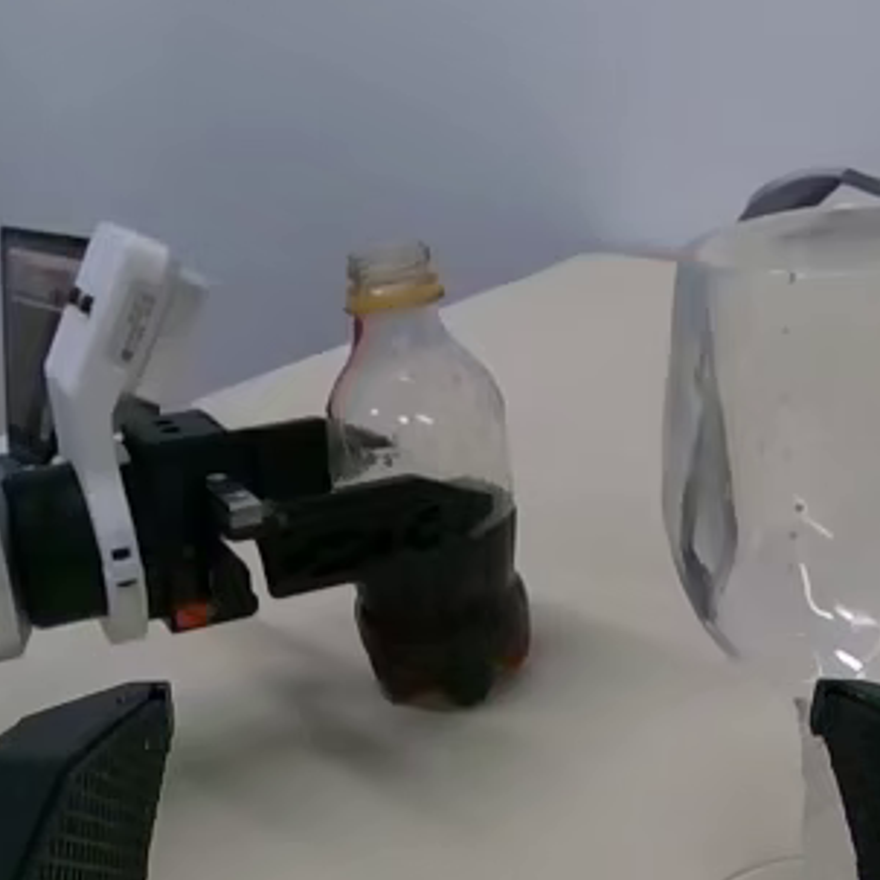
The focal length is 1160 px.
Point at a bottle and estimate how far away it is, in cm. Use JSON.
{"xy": [413, 408], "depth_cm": 33.4}
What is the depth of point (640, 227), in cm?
83.5
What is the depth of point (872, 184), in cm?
59.1
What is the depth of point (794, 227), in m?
0.194
